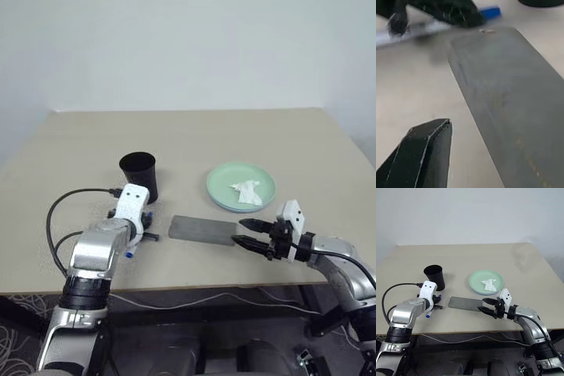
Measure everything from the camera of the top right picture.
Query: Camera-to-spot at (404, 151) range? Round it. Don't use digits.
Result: eight centimetres
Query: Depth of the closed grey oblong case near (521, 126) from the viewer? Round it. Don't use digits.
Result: seventeen centimetres
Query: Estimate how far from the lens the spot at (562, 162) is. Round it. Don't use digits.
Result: fifteen centimetres
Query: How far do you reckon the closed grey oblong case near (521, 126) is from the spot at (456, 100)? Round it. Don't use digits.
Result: eight centimetres
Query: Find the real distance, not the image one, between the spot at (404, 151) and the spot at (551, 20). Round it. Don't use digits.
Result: twenty-seven centimetres
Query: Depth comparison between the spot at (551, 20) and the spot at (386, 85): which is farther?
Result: the spot at (551, 20)
